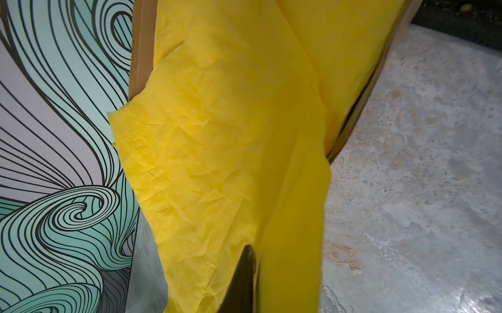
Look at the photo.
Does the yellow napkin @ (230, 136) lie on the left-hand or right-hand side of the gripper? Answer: left
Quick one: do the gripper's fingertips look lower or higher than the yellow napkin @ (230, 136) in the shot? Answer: lower
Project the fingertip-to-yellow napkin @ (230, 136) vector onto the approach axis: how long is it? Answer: 81 millimetres
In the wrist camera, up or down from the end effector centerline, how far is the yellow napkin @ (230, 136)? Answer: 32 millimetres up
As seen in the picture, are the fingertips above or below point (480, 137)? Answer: below
